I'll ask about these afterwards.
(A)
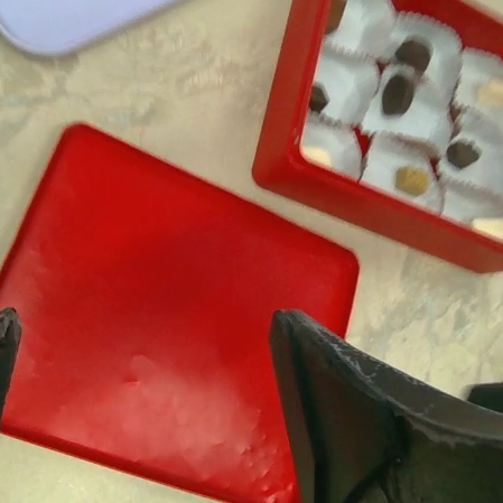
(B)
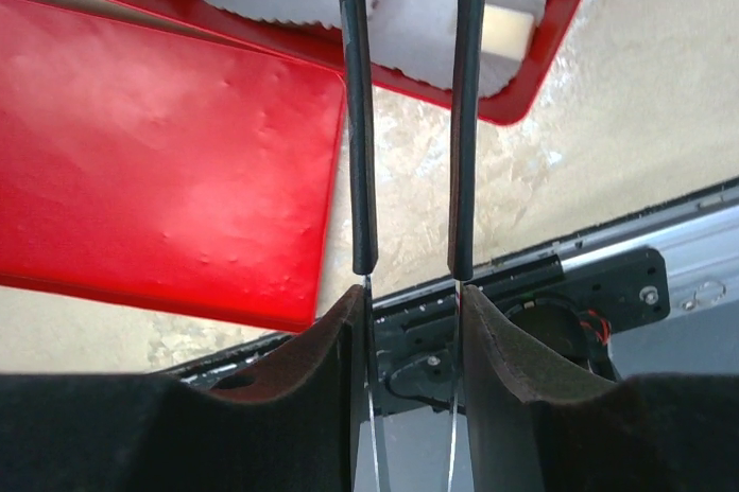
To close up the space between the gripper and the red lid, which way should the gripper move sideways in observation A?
left

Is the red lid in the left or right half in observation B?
left

